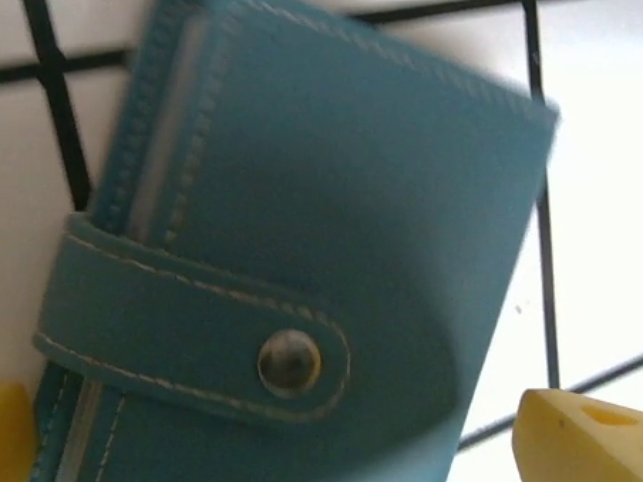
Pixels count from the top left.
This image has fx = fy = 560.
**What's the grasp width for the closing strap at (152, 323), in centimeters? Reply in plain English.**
The span of the closing strap at (152, 323) from edge to edge is 2.0 centimeters.

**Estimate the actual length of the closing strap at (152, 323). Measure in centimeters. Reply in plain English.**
At its longest, the closing strap at (152, 323) measures roughly 4.8 centimeters.

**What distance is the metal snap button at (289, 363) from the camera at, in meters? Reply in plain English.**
In camera coordinates, the metal snap button at (289, 363) has a depth of 0.085 meters.

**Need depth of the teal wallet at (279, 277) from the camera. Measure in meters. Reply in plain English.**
In this image, the depth of the teal wallet at (279, 277) is roughly 0.085 meters.

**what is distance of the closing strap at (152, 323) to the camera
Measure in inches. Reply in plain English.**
The distance between the lens and the closing strap at (152, 323) is 3.2 inches.

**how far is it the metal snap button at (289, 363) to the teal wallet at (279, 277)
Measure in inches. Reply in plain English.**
From the metal snap button at (289, 363) to the teal wallet at (279, 277) it is 0.5 inches.

